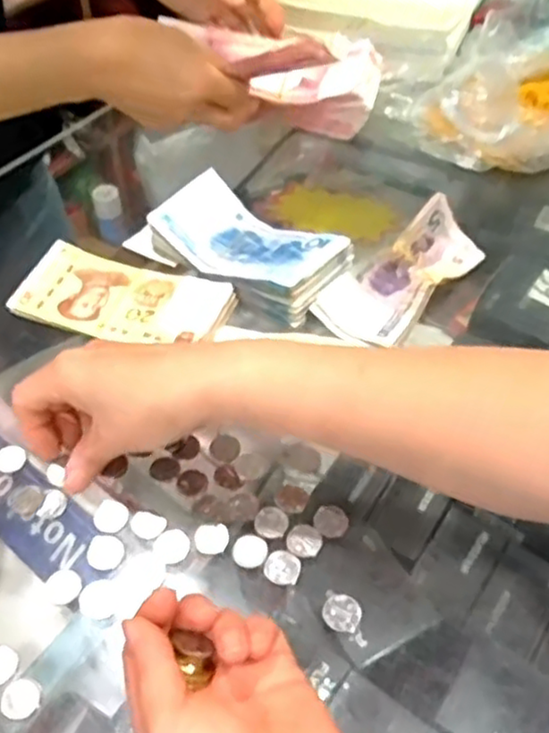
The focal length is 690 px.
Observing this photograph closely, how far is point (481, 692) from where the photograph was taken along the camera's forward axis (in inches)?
15.12

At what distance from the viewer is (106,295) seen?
0.49 metres

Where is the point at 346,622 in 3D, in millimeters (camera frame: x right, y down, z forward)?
(36, 128, 342)

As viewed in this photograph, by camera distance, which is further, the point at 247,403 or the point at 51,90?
the point at 51,90

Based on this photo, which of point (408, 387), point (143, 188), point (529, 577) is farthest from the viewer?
point (143, 188)

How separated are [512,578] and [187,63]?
441 millimetres

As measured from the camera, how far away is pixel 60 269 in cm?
50.4

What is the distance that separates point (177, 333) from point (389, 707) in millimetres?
262

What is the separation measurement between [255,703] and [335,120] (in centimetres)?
50.3

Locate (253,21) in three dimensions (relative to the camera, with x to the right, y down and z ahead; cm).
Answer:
(-2.1, -33.4, 67.8)

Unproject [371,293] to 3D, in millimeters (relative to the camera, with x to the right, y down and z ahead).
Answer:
(68, -51, 491)

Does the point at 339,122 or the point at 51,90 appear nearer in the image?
the point at 51,90

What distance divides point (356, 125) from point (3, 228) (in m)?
0.40

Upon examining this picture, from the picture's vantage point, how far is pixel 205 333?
0.47m

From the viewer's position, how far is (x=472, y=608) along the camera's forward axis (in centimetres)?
44.3

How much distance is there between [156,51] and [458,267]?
277 millimetres

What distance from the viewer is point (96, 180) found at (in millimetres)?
1681

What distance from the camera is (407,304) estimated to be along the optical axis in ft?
1.56

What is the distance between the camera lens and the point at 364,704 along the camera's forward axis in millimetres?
381

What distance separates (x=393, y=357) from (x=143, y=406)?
127mm

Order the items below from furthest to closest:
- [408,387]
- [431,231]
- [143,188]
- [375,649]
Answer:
1. [143,188]
2. [431,231]
3. [375,649]
4. [408,387]

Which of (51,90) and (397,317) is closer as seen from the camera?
(397,317)

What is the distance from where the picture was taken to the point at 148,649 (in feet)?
0.94
